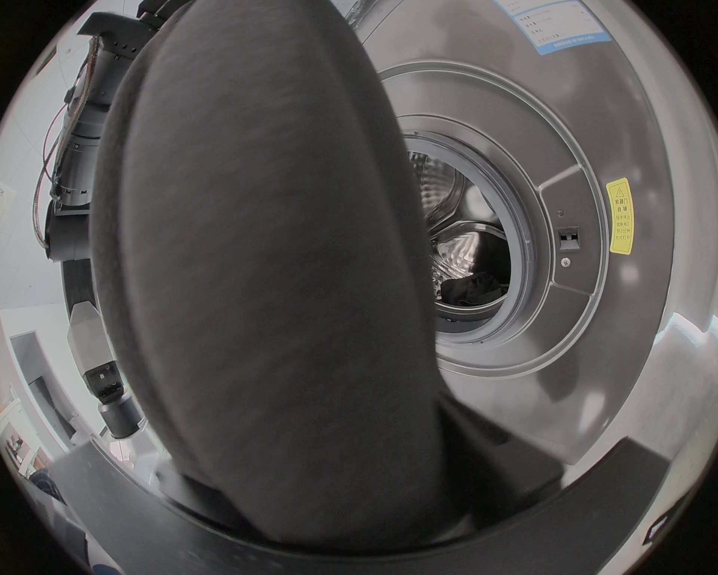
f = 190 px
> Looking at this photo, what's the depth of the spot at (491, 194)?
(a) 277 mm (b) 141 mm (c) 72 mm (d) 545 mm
b
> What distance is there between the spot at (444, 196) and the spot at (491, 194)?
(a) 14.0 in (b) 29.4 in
a
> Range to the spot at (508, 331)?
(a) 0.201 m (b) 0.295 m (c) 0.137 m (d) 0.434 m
a
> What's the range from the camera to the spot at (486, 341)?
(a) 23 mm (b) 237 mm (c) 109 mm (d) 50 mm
b
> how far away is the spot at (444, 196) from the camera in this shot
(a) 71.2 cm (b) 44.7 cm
b
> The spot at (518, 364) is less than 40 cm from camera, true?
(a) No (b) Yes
b
